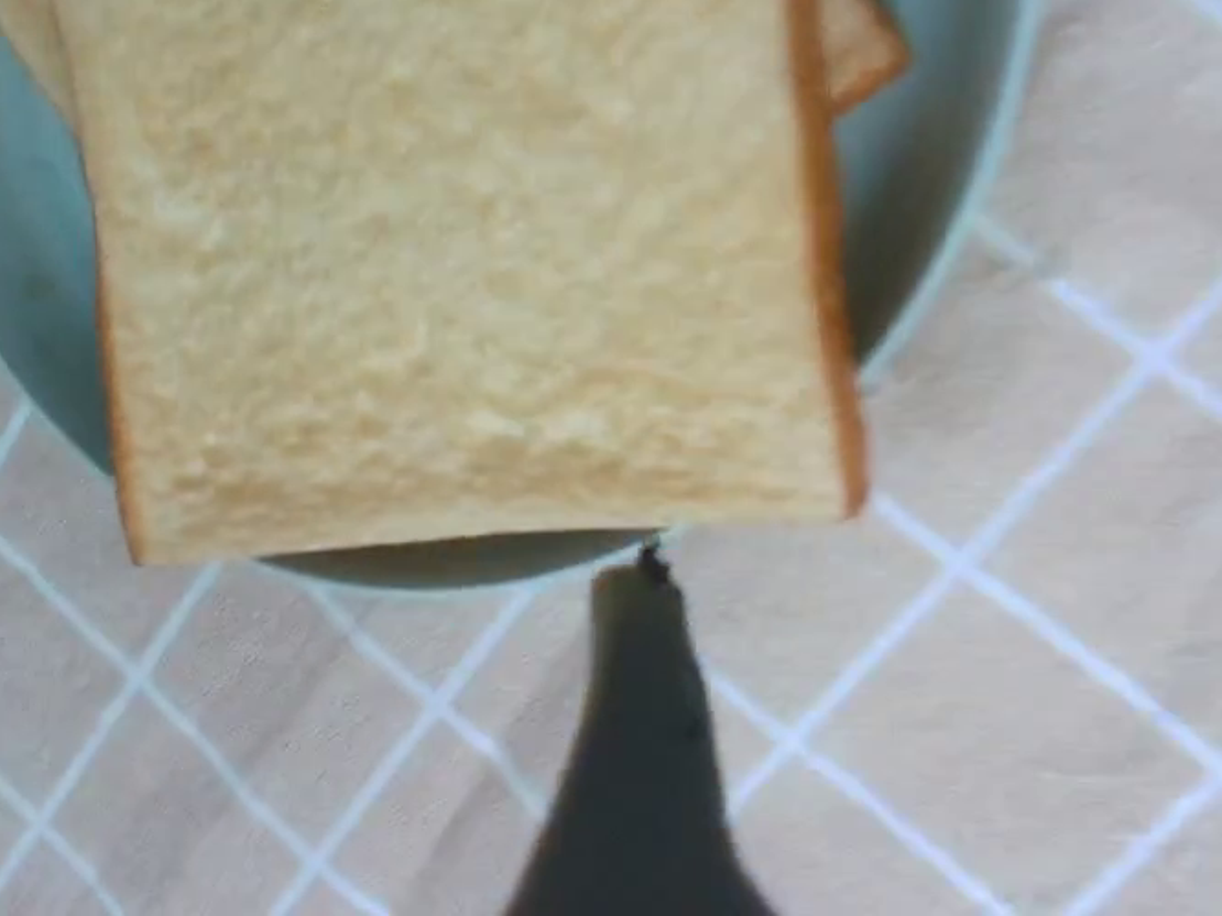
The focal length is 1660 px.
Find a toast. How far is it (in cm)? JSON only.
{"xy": [477, 305], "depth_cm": 23.1}
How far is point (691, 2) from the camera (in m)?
0.21
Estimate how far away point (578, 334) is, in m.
0.23
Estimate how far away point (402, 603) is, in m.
0.29
